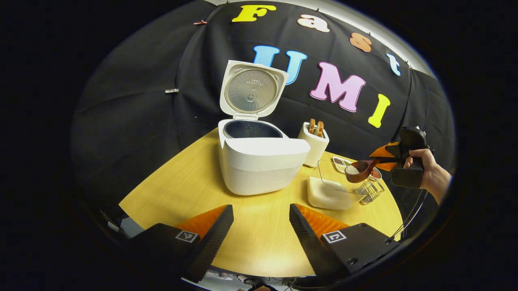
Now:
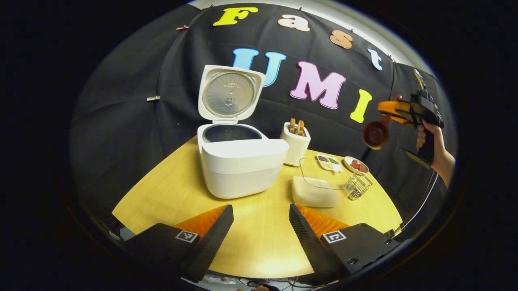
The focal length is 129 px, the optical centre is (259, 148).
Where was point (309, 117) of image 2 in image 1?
[328, 118]
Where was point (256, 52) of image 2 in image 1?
[277, 50]
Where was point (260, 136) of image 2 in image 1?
[280, 135]
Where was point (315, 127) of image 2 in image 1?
[334, 129]
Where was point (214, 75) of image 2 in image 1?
[237, 70]
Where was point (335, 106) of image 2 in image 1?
[354, 109]
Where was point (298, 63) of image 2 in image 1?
[319, 64]
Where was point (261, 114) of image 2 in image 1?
[281, 112]
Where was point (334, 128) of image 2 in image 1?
[352, 131]
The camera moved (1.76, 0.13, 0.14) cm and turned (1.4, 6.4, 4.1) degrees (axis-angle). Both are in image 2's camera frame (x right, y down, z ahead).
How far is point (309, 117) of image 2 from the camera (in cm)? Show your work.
In image 1: (328, 118)
Lens distortion: too large to triangulate
Estimated depth: about 76.4 cm
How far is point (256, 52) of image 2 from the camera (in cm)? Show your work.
In image 1: (277, 50)
Lens distortion: too large to triangulate
Estimated depth: about 58.1 cm
